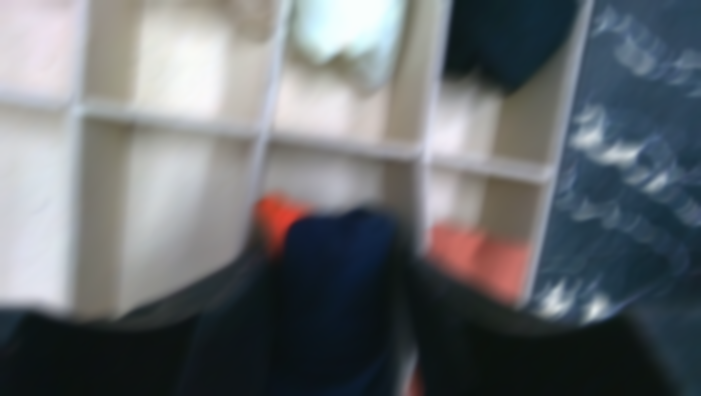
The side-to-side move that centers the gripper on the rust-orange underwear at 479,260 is 2.2 in right.
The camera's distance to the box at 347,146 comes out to 5.3 in.
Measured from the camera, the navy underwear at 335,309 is 5.0 in away.
